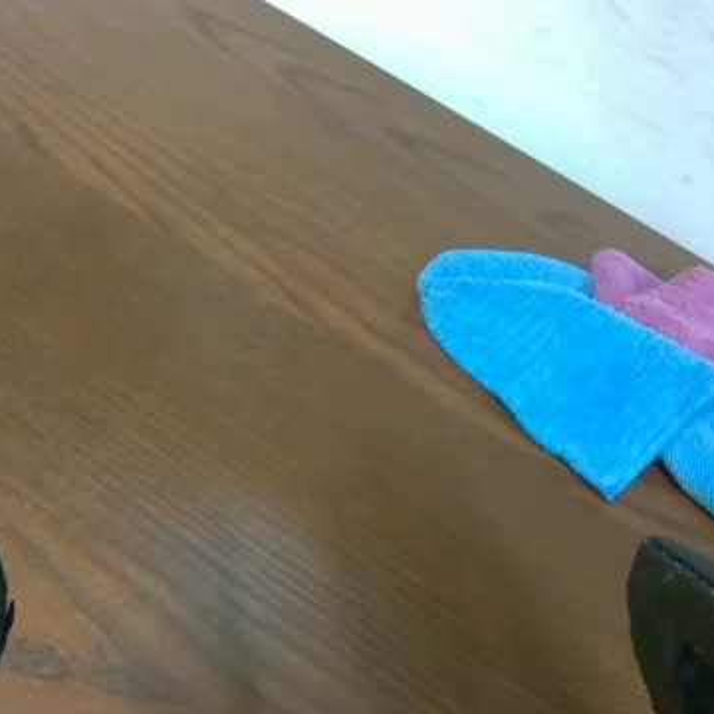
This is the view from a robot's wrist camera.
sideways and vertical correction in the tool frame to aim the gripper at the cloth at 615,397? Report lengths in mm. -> The sideways and vertical offset from the gripper's axis to the cloth at 615,397 is 162 mm to the right and 91 mm down.
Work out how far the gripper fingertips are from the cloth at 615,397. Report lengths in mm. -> The fingertips are 295 mm from the cloth at 615,397.
